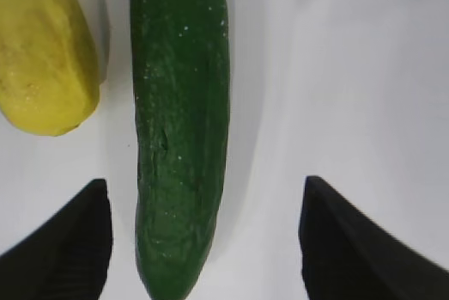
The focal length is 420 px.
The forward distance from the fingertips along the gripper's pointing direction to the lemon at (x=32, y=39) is 6.7 cm.
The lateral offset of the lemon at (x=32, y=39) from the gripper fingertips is 6.6 cm left.
